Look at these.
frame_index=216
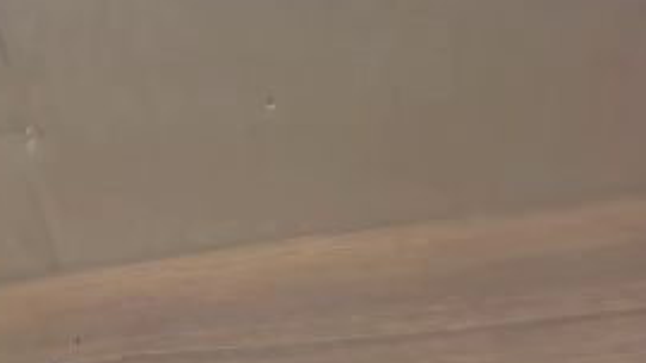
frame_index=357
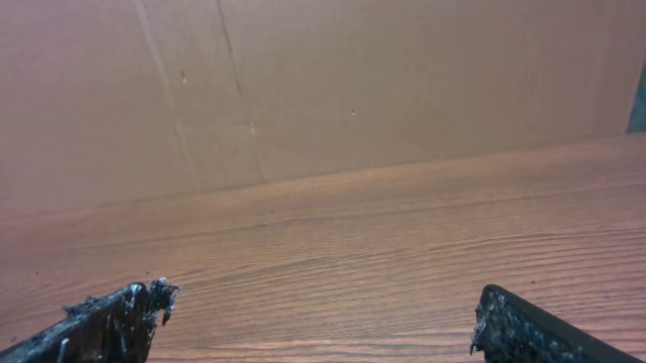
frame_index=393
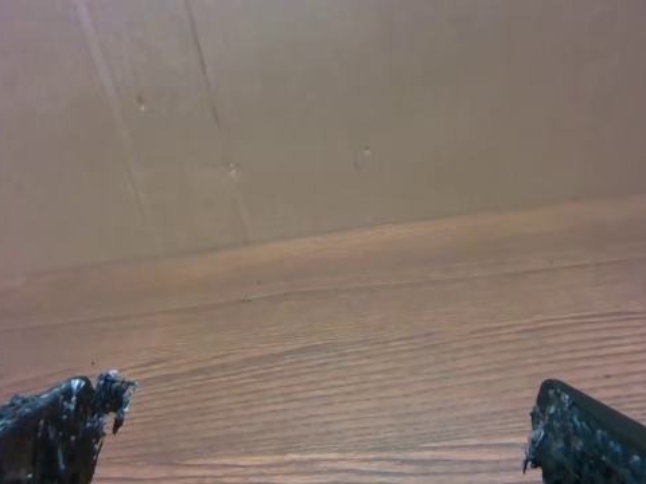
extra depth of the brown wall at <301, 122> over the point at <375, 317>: 0.149 meters
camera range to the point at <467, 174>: 0.599 meters
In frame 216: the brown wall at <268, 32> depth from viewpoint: 0.589 meters
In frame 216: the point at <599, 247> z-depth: 0.569 meters
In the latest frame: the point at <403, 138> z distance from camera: 0.585 meters
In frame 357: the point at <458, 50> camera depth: 0.539 meters
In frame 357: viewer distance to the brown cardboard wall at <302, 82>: 0.579 meters
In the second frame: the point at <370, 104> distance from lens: 0.587 meters
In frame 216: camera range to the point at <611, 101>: 0.632 meters
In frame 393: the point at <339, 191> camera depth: 0.623 meters
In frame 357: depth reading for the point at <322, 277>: 0.381 meters
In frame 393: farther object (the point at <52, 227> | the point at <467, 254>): The point at <52, 227>
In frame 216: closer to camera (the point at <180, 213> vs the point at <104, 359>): The point at <104, 359>
